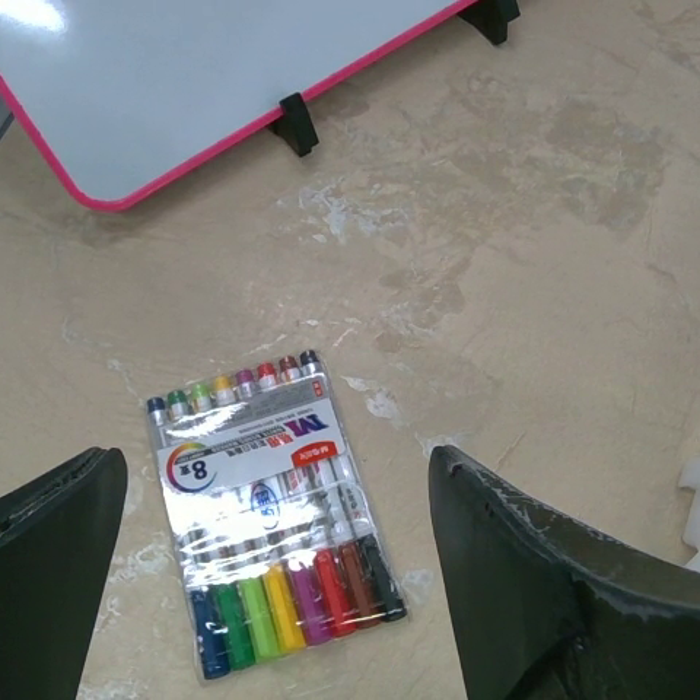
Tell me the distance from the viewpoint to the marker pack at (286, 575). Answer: That's 11.8 inches.
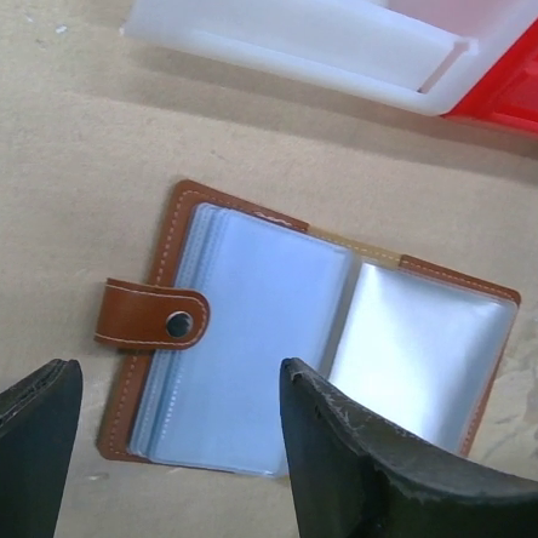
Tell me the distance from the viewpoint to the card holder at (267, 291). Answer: That's 7.6 inches.
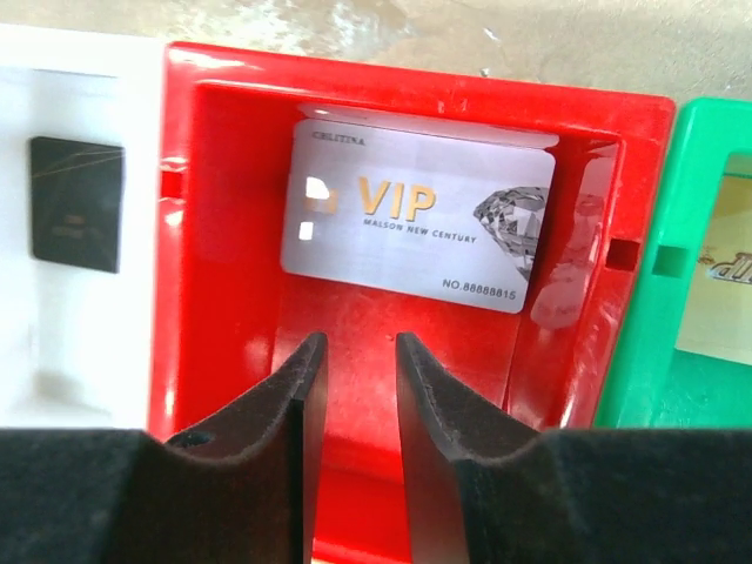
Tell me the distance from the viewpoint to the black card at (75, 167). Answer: That's 8.8 inches.
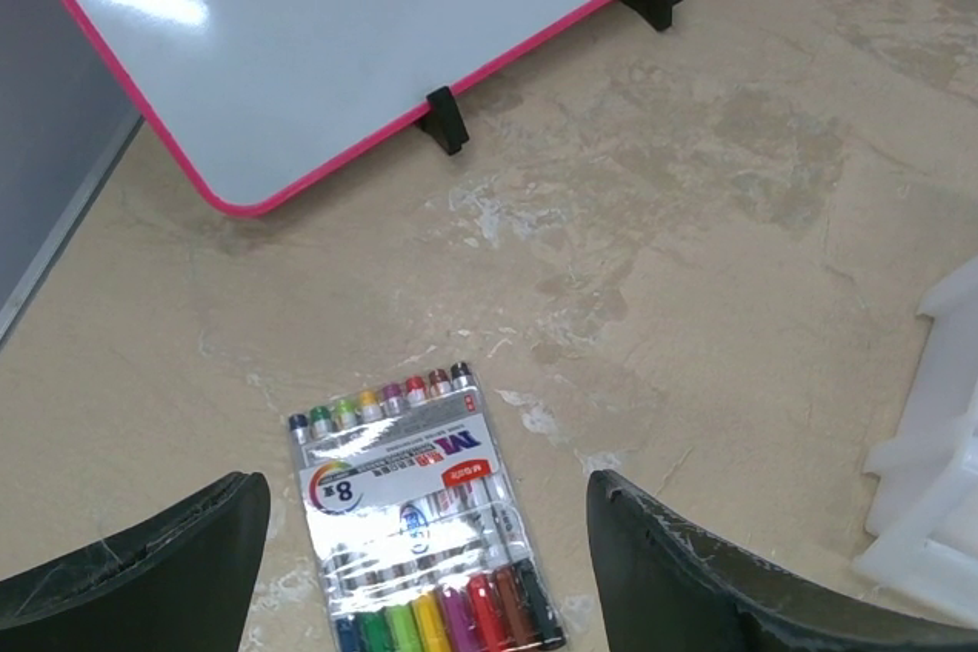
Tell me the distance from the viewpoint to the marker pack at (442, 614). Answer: That's 11.7 inches.
